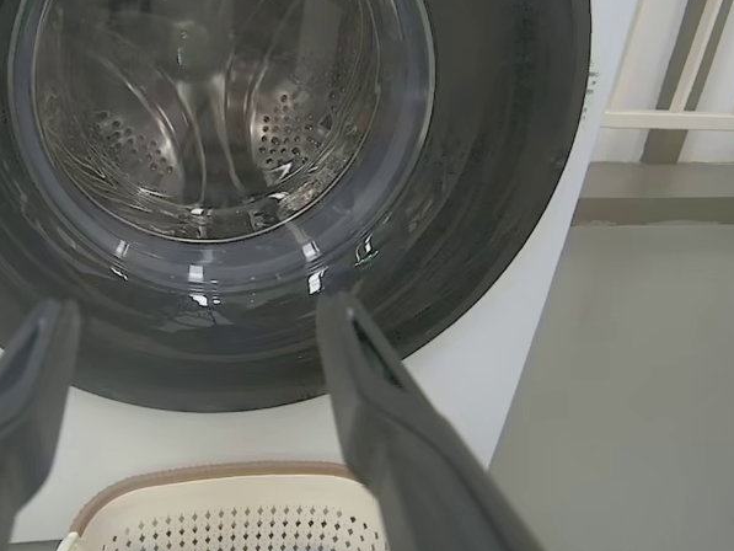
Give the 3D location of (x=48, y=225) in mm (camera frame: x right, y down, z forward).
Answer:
(-225, -33, 398)

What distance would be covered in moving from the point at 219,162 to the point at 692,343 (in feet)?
2.947

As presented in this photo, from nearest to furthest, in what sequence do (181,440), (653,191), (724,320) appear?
(181,440)
(724,320)
(653,191)

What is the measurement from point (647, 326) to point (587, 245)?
0.924ft

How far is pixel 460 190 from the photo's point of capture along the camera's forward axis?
0.453 meters

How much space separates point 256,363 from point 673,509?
0.554m

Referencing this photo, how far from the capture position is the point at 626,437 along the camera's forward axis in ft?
2.894

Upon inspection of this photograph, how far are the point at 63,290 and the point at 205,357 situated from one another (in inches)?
4.68

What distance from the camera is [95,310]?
0.419 m

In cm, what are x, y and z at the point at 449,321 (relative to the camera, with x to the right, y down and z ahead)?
(5.9, 3.4, 49.6)

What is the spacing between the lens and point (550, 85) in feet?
1.371

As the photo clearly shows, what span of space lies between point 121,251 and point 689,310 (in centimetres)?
103.2

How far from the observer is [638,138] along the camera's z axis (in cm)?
163.0

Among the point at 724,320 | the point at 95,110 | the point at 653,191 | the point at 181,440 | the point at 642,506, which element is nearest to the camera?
the point at 95,110

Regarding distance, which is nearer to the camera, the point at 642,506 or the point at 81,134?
the point at 81,134

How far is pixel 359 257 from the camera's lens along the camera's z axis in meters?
0.478

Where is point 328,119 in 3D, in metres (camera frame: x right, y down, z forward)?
(-0.028, -0.117, 0.462)

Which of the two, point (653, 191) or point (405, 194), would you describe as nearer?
point (405, 194)

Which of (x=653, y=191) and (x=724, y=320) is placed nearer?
(x=724, y=320)

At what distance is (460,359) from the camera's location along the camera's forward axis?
58.7cm

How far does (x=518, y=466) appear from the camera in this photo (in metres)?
0.800

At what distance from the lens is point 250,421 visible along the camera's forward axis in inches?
21.77

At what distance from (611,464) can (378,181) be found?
53.2cm
